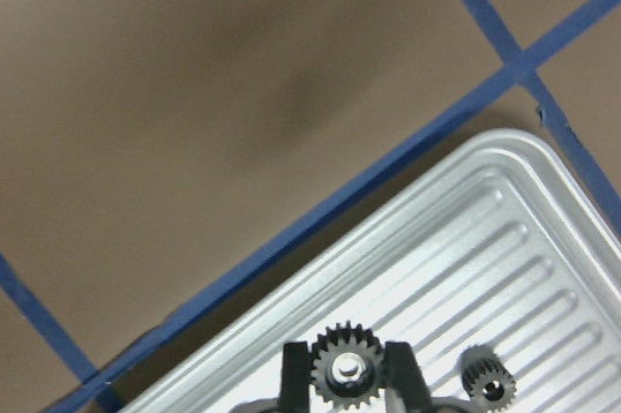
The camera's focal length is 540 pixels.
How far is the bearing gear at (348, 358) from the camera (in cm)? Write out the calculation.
Actual size ≈ 2.2 cm
Edges: (348, 323), (348, 408)
Apparent size = 408 − 323 = 85 px
Distance from the camera = focal length × actual size / apparent size = 540 × 2.2 / 85 = 14.0 cm
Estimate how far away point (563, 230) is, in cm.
24.4
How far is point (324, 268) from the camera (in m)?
0.24
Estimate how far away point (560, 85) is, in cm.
24.0
